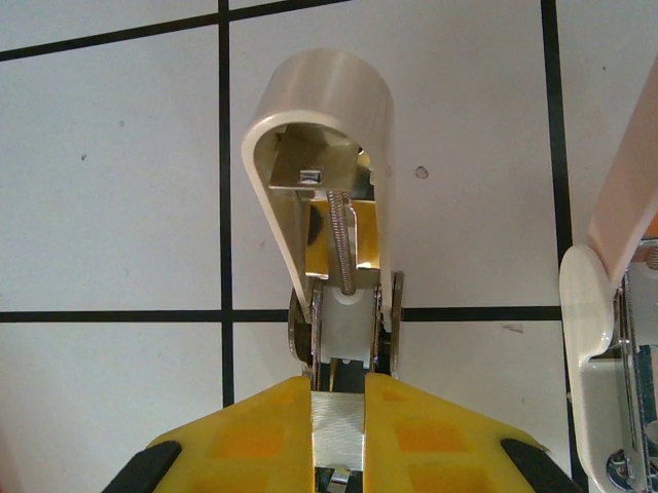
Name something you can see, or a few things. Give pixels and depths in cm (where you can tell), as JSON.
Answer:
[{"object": "staples", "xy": [337, 431], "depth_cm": 9.5}, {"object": "stapler", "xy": [327, 135]}]

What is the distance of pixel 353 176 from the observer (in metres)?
0.064

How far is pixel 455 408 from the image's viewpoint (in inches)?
2.85

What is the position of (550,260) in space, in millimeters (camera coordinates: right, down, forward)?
(61, 3, 110)

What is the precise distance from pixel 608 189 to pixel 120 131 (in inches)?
5.76

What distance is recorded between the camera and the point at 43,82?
0.151 meters

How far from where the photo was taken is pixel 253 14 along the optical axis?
134 millimetres

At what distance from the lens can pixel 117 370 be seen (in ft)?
0.451

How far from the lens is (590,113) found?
11.0 cm

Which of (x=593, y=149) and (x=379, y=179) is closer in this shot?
(x=379, y=179)

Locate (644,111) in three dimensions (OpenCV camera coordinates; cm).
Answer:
(5.2, -2.3, 6.6)

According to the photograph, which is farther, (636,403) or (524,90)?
(524,90)

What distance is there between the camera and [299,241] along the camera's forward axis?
8.2 centimetres

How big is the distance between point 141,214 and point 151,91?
0.043 m

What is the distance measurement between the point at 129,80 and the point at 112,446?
0.416ft

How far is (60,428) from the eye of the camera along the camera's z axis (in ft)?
0.462

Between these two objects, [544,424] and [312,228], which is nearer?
[312,228]

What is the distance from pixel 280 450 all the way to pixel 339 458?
39 mm
